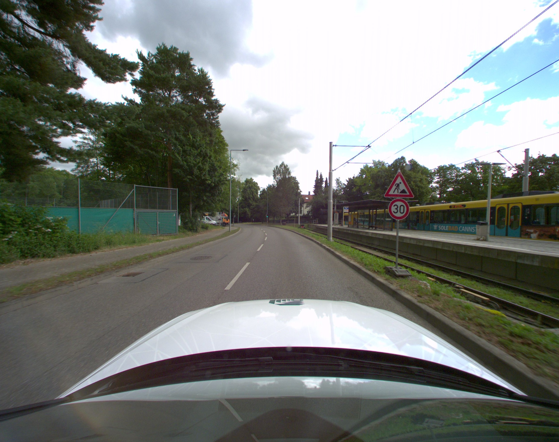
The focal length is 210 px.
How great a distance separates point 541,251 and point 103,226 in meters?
22.1

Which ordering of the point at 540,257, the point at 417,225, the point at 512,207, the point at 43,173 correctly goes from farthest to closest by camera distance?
the point at 417,225, the point at 512,207, the point at 43,173, the point at 540,257

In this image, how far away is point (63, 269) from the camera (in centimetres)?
603

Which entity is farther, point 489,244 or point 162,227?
point 162,227

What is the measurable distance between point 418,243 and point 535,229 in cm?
662

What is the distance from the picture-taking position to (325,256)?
8.71m

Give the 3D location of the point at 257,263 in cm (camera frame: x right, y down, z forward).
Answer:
(-94, 157, 770)

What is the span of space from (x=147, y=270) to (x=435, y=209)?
22111mm

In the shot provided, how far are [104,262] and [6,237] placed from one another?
345 cm

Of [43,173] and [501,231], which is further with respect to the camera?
[501,231]

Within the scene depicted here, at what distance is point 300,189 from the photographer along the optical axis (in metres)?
60.8

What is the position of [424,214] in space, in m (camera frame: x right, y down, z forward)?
(13.70, -0.47, 20.23)

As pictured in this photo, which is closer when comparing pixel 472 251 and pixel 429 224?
pixel 472 251

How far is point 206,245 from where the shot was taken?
42.8ft

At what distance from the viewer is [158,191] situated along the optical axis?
26704 millimetres

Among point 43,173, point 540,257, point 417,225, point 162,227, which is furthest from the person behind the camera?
point 417,225

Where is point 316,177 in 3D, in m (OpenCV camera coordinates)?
(10.53, -13.25, 66.26)

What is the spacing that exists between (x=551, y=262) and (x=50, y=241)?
1640 centimetres

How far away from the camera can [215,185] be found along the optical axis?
66.9 ft

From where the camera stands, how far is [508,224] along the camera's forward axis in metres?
15.2

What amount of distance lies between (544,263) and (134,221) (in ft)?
70.2

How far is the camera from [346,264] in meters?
7.19

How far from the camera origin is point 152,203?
30324 millimetres
